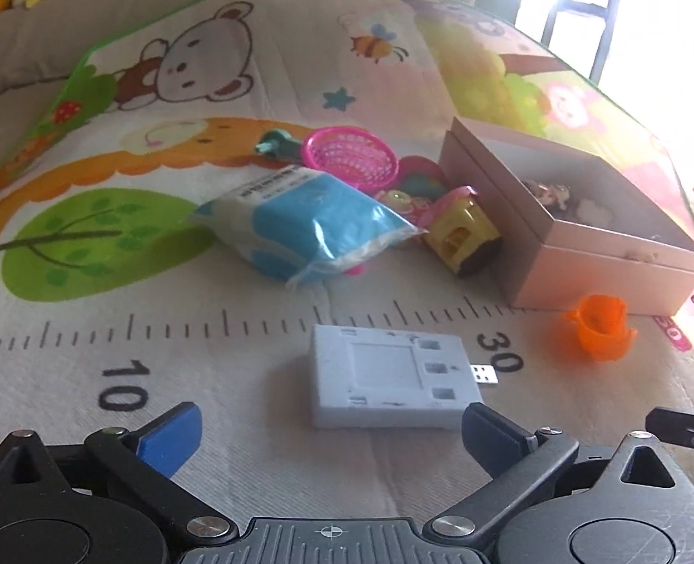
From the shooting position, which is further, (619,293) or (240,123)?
(240,123)

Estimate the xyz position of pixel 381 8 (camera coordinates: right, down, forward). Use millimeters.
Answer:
(58, -432, 552)

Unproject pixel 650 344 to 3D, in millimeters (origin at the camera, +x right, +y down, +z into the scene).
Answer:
(237, 44, 258)

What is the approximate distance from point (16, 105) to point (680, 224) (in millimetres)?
1304

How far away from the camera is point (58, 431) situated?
0.14 m

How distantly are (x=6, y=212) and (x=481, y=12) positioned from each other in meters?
0.72

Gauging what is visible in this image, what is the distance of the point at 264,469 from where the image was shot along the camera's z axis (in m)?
0.15

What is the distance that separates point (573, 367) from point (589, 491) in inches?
7.42

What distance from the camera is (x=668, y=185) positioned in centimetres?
45.5

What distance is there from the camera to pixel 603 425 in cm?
19.3

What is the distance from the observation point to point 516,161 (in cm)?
39.6

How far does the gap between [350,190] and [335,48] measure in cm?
41.5

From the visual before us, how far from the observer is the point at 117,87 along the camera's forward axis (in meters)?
0.57

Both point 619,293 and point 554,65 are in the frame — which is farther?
point 554,65

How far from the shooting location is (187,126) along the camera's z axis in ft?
1.45

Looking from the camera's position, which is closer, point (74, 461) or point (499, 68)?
point (74, 461)

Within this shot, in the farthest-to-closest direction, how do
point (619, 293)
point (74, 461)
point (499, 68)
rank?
point (499, 68)
point (619, 293)
point (74, 461)

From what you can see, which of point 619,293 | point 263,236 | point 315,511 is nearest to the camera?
point 315,511

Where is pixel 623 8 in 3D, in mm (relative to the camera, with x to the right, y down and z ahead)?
(1784, -1780, 1779)

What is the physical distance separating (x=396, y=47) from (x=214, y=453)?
1.877 ft

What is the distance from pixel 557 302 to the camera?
0.26 metres

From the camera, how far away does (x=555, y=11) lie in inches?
95.57

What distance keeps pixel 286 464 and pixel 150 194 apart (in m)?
0.24
